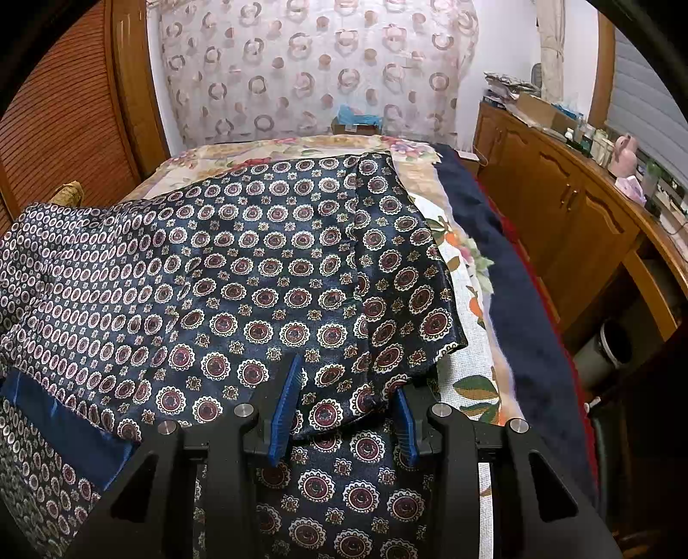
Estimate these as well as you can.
Estimate depth: the dark blue blanket at (538, 327).

46.5 centimeters.

Between the patterned curtain at (318, 69) and the spot at (531, 177), which is further from where the shot was taken?

The patterned curtain at (318, 69).

Depth reading at the spot at (554, 375)?

39.4 centimeters.

From where this photo was taken, how far away is the spot at (474, 113)?

145.6 centimeters.

Is the spot at (319, 87) nearer to the camera than the spot at (516, 132), or the other way round?

The spot at (516, 132).

Q: distance between the patterned curtain at (318, 69) and the spot at (531, 177)?

147.1 centimeters.

I'd like the distance from the camera to the spot at (434, 152).

103.4 centimeters.

Please give distance of the spot at (516, 132) from the spot at (554, 375).

139.4 centimeters.

